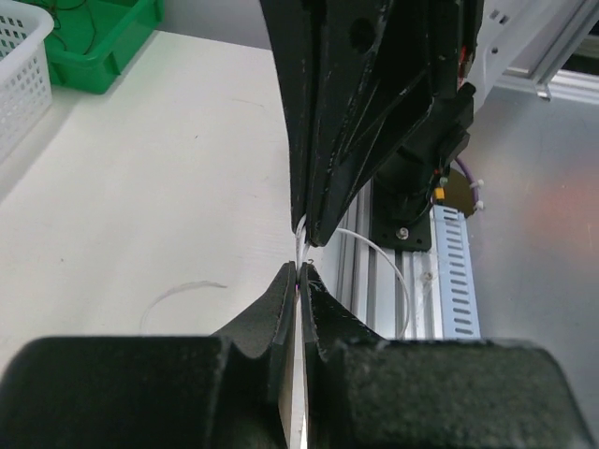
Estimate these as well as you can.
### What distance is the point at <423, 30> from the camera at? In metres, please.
0.129

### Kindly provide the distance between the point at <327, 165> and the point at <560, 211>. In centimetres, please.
47.1

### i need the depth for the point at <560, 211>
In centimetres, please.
47.4

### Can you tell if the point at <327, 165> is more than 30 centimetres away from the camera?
No.

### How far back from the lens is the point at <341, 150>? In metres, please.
0.133

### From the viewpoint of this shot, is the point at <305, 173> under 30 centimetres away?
Yes.

